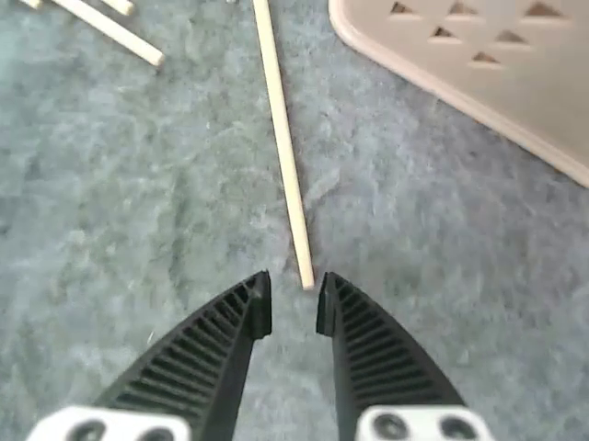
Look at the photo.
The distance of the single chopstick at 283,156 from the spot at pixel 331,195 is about 1 inch.
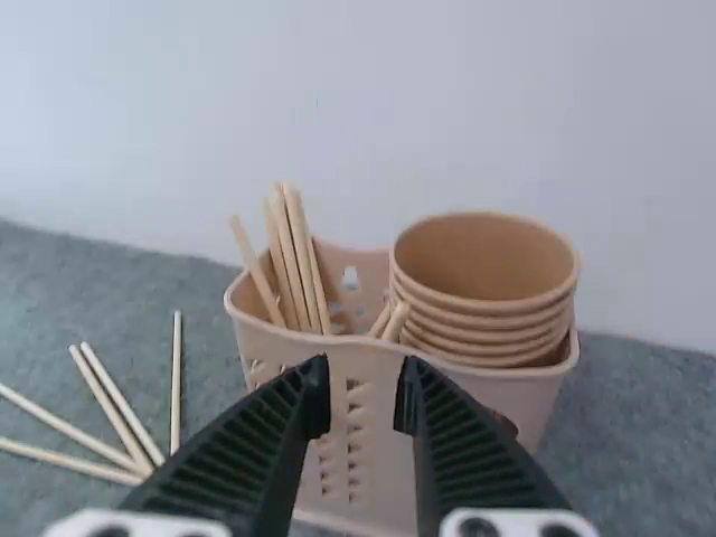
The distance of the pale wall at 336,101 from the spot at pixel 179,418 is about 11 inches.
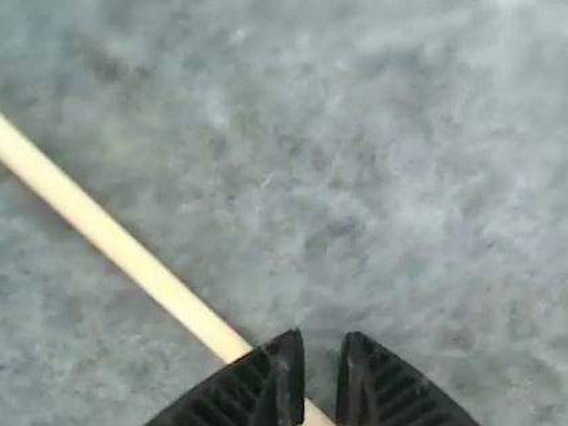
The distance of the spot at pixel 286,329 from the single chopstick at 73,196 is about 2 inches.
